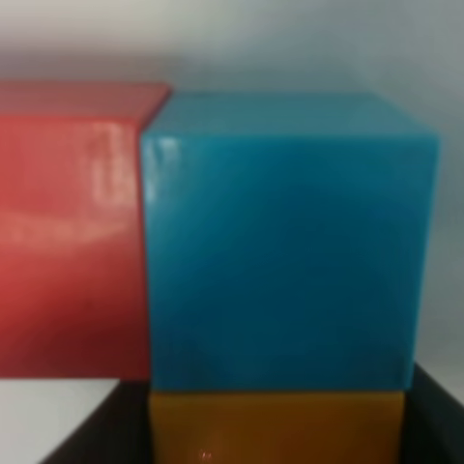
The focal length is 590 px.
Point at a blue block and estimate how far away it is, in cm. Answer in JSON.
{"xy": [288, 242], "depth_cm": 8.5}
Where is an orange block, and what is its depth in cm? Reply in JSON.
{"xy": [274, 426], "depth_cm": 9.6}
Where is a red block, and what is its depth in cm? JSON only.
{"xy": [36, 232], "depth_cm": 8.4}
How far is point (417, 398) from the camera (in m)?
0.098
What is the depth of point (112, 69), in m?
0.116
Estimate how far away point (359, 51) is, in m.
0.115
